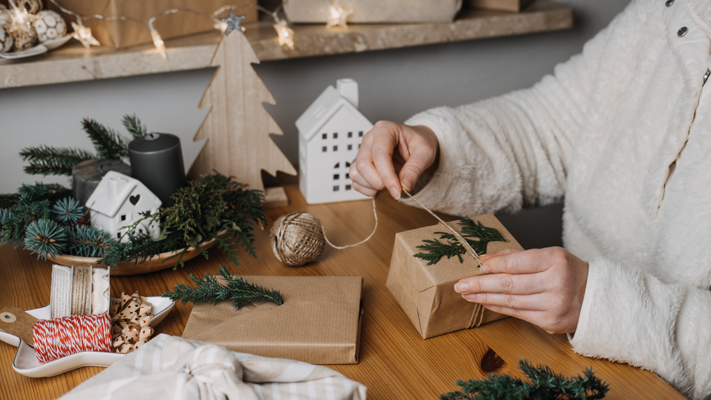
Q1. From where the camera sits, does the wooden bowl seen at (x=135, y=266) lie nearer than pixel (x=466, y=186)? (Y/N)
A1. Y.

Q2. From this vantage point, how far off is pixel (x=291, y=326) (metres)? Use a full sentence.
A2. The depth of pixel (x=291, y=326) is 0.739 m.

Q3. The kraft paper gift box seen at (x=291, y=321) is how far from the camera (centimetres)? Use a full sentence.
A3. The kraft paper gift box seen at (x=291, y=321) is at a depth of 74.6 cm.

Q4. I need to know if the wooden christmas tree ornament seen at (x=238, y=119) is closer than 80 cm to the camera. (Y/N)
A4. N.

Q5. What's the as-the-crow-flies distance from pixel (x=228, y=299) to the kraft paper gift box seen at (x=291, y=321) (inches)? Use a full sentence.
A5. The kraft paper gift box seen at (x=291, y=321) lies at a distance from pixel (x=228, y=299) of about 3.7 in.

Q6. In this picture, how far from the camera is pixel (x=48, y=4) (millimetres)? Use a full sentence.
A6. In camera coordinates, pixel (x=48, y=4) has a depth of 1071 mm.

